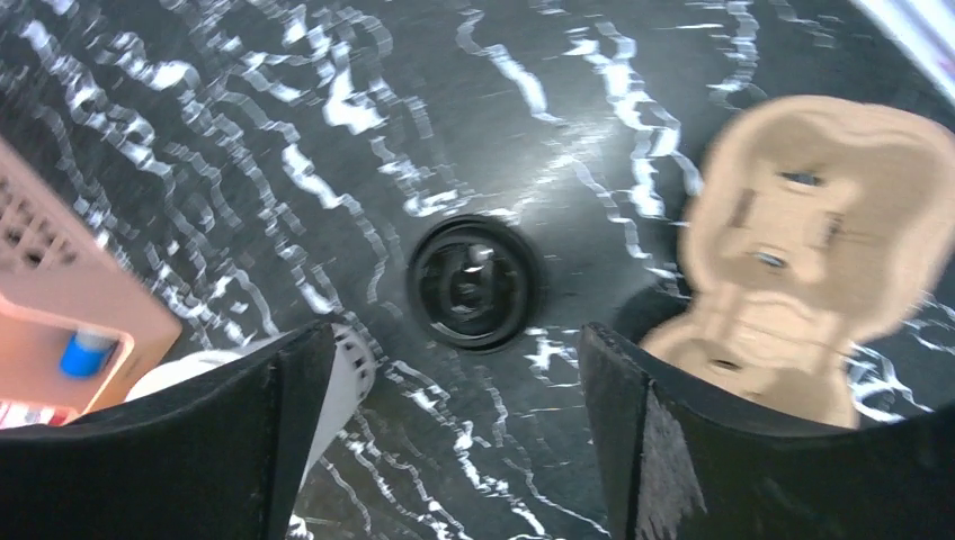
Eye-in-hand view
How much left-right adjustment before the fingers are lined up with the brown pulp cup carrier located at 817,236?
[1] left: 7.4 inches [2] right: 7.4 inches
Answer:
[2] right: 7.4 inches
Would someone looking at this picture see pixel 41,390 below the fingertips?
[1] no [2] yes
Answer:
[2] yes
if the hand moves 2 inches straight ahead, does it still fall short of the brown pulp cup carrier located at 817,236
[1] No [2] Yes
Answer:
[2] Yes
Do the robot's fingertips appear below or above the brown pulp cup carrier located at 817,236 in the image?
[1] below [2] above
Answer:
[1] below
